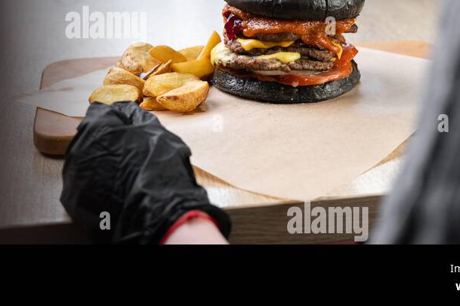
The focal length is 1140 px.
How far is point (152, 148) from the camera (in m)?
0.743
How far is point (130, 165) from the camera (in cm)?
73.9
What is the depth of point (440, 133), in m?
0.466
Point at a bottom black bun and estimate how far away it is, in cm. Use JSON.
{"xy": [284, 89], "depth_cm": 91.1}
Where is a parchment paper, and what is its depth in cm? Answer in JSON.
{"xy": [295, 130], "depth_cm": 86.4}
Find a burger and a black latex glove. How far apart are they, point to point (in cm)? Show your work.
Burger: at (288, 34), depth ≈ 90.6 cm
Black latex glove: at (131, 178), depth ≈ 73.3 cm
Difference in the image plane ≈ 16.1 cm
Depth difference = 90.6 - 73.3 = 17.3 cm
Straight-line distance = √(difference in the image plane² + depth difference²) = √(16.1² + 17.3²) = 23.6 cm
